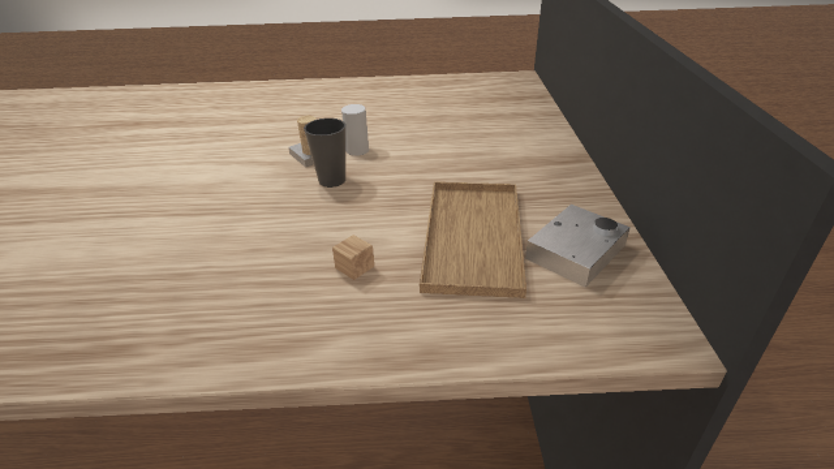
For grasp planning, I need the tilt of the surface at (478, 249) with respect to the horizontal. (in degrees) 0
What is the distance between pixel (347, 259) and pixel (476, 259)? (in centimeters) 17.9
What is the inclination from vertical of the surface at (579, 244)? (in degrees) 90
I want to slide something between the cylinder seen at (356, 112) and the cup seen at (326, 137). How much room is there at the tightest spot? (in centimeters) 6.1
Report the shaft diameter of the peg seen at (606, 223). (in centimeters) 3.1
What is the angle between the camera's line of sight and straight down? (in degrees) 54
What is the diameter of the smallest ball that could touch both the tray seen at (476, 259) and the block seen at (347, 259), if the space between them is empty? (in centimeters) 6.7
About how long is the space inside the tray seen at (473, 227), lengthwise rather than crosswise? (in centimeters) 25.1
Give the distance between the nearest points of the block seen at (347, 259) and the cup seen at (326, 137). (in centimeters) 19.3
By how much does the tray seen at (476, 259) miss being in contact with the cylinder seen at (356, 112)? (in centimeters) 18.4
